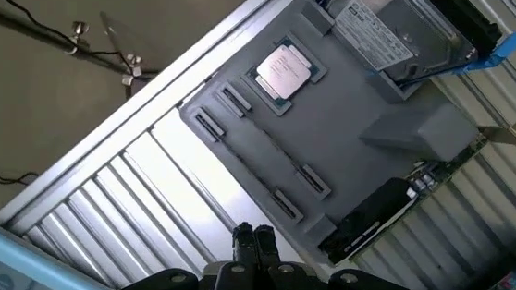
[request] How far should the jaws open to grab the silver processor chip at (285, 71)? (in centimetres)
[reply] 5 cm.
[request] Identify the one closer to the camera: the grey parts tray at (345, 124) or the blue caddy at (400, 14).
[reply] The blue caddy.
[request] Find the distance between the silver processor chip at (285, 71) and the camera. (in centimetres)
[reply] 35 cm.
